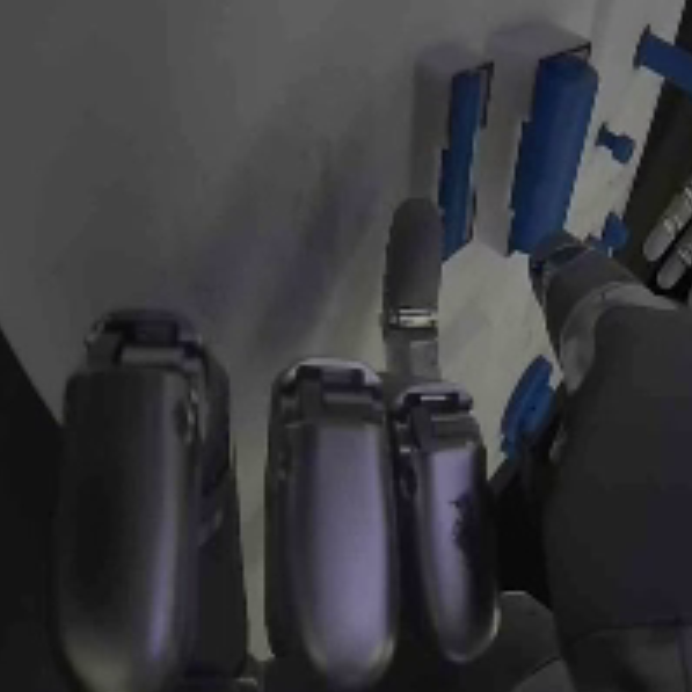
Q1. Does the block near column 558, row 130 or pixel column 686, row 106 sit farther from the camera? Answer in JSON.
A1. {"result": "pixel column 686, row 106"}

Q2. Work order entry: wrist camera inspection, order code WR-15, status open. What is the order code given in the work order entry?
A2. WR-15

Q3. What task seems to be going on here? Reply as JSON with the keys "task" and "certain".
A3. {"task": "a robot hand reaching towards blue objects on a pale surface", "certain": false}

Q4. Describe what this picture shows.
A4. A dark robotic hand with several jointed fingers reaches over a pale surface where a number of blue objects are lying or standing.

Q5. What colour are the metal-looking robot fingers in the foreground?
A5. Dark grey with a purplish sheen

